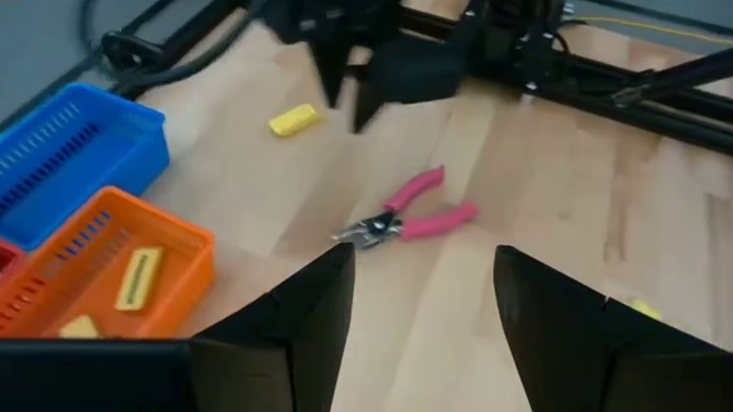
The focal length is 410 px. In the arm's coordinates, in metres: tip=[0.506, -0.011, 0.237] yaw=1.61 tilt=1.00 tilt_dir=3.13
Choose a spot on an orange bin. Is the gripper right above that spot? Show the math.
Orange bin: at (63, 286)
Where the gripper would land: (376, 408)
Offset right in the image ~ -0.252 m
Offset up in the image ~ 0.080 m
Image right, in the arm's axes = (cos(yaw), sin(yaw)) = (cos(1.61), sin(1.61)) = (-0.039, 0.999)
Image up, in the arm's axes = (-sin(yaw), cos(yaw)) = (-0.999, -0.039)
Move = offset right * image right + offset up * image up = -0.252 * (-0.039, 0.999) + 0.080 * (-0.999, -0.039) = (-0.070, -0.255) m
Goal = tip + move = (0.506, -0.011) + (-0.070, -0.255) = (0.436, -0.266) m
Distance to move = sqrt((-0.070)**2 + (-0.255)**2) = 0.264 m
Lined up (within 0.02 m)? 0.264 >= 0.02, so no
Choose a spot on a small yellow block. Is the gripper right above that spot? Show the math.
Small yellow block: at (76, 324)
Where the gripper would land: (376, 408)
Offset right in the image ~ -0.234 m
Offset up in the image ~ 0.053 m
Image right, in the arm's axes = (cos(yaw), sin(yaw)) = (cos(1.61), sin(1.61)) = (-0.039, 0.999)
Image up, in the arm's axes = (-sin(yaw), cos(yaw)) = (-0.999, -0.039)
Move = offset right * image right + offset up * image up = -0.234 * (-0.039, 0.999) + 0.053 * (-0.999, -0.039) = (-0.044, -0.236) m
Goal = tip + move = (0.506, -0.011) + (-0.044, -0.236) = (0.462, -0.247) m
Distance to move = sqrt((-0.044)**2 + (-0.236)**2) = 0.240 m
Lined up (within 0.02 m)? 0.240 >= 0.02, so no
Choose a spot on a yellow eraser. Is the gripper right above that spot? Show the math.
Yellow eraser: at (144, 263)
Where the gripper would land: (376, 408)
Offset right in the image ~ -0.200 m
Offset up in the image ~ 0.105 m
Image right, in the arm's axes = (cos(yaw), sin(yaw)) = (cos(1.61), sin(1.61)) = (-0.039, 0.999)
Image up, in the arm's axes = (-sin(yaw), cos(yaw)) = (-0.999, -0.039)
Move = offset right * image right + offset up * image up = -0.200 * (-0.039, 0.999) + 0.105 * (-0.999, -0.039) = (-0.097, -0.204) m
Goal = tip + move = (0.506, -0.011) + (-0.097, -0.204) = (0.409, -0.215) m
Distance to move = sqrt((-0.097)**2 + (-0.204)**2) = 0.226 m
Lined up (within 0.02 m)? 0.226 >= 0.02, so no
